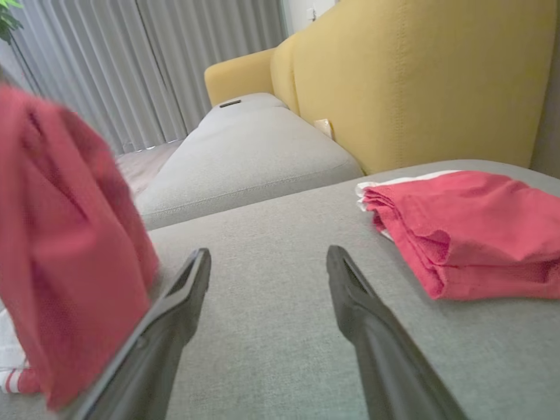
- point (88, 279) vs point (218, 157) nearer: Point (88, 279).
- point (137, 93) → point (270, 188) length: 138.2 inches.
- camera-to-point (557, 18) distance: 19.6 inches.
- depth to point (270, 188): 24.4 inches.
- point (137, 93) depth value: 134.1 inches.
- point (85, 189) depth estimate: 6.7 inches.
